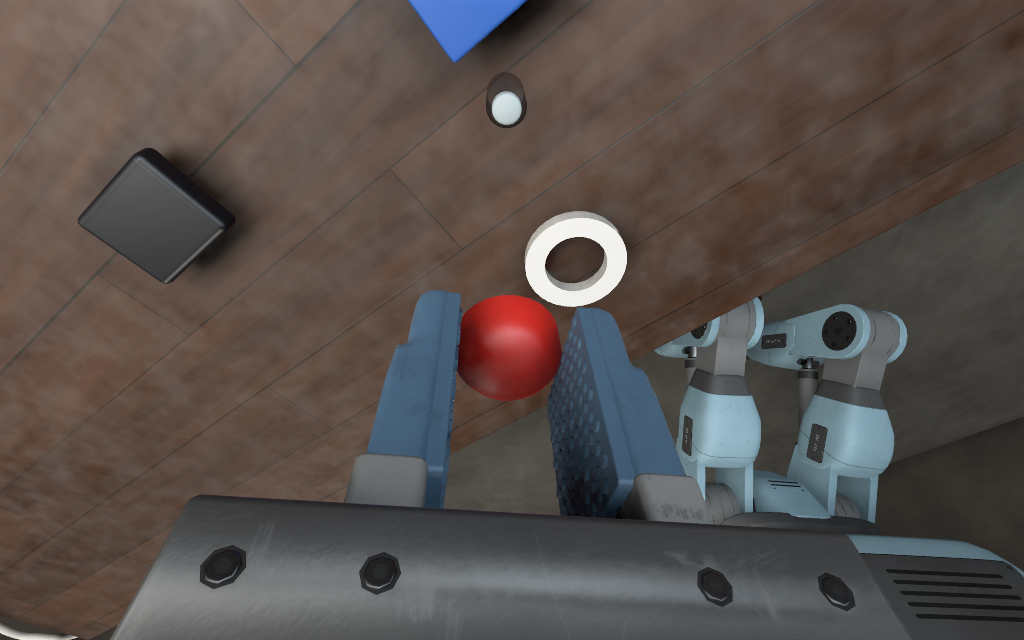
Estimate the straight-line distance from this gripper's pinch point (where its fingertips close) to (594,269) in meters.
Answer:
0.463

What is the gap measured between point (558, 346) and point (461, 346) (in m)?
0.026

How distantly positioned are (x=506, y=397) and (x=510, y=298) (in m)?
0.028

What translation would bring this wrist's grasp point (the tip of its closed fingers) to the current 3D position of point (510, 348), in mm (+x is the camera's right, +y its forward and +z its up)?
(1, -11, 2)

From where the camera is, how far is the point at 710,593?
60 mm

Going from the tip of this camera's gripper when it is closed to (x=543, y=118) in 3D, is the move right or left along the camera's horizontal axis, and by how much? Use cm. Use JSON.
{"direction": "right", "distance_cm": 3.3}

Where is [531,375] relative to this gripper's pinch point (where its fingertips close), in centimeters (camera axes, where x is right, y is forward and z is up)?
(0.6, -0.6, -0.6)

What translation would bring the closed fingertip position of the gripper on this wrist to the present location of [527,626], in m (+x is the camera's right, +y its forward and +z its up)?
(0.003, -0.077, -0.026)

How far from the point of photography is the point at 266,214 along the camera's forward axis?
1.711 ft

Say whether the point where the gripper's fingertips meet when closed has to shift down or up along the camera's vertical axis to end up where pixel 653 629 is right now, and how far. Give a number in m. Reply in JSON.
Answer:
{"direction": "down", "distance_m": 0.028}

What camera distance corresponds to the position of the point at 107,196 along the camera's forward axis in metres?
0.458

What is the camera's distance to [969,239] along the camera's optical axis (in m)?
1.456

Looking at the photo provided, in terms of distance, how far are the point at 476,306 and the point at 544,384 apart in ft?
0.094

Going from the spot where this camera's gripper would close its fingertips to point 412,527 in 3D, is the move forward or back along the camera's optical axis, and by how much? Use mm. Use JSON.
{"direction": "back", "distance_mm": 70}

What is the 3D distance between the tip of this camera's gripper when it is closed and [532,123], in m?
0.399

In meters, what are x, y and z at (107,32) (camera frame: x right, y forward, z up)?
(-0.360, 0.415, 0.256)

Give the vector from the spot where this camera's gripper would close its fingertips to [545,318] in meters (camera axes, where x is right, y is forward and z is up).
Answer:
(0.010, -0.005, 0.010)

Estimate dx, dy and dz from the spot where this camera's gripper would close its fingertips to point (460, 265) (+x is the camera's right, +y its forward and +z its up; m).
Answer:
(-0.062, 0.437, 0.076)

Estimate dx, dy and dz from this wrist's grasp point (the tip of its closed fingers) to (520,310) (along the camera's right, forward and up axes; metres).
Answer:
(0.003, -0.008, 0.012)

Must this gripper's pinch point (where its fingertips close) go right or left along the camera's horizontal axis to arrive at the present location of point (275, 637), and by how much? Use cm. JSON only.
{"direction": "left", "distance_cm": 2.4}
